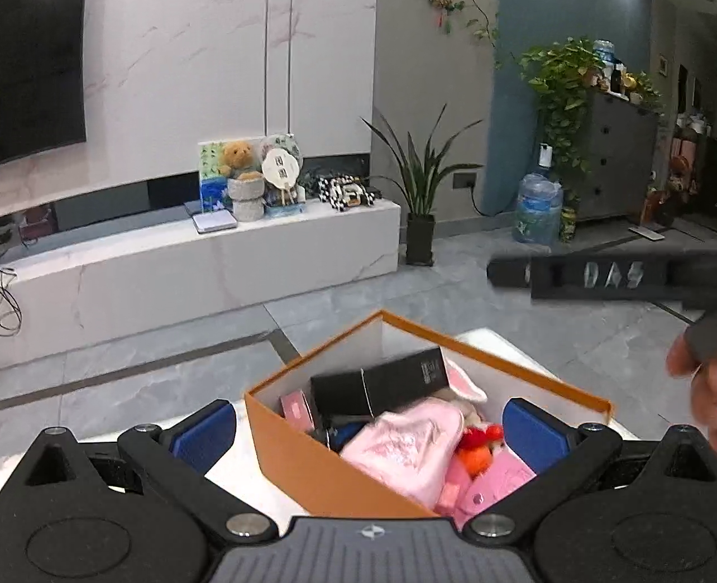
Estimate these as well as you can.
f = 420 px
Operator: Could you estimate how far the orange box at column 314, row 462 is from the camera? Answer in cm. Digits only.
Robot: 32.4
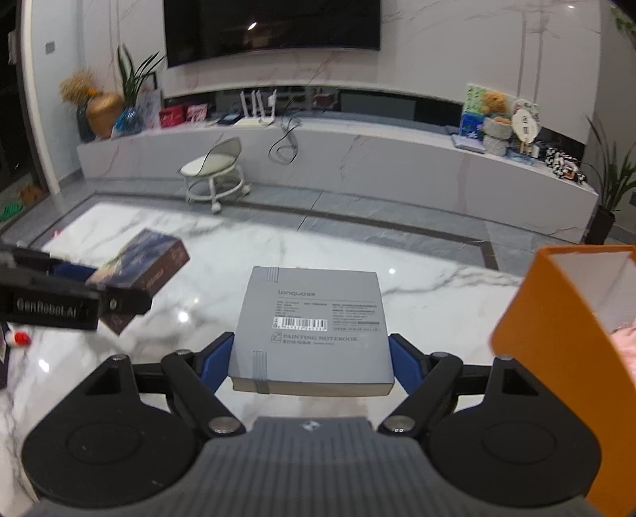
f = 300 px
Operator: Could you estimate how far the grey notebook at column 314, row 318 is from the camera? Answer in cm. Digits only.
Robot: 14.0
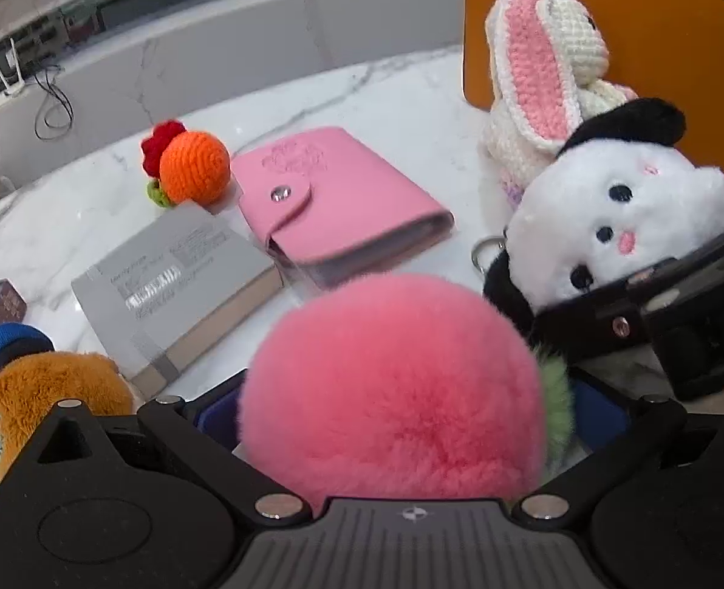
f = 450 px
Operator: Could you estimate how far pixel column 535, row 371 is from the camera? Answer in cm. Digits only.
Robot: 10.6
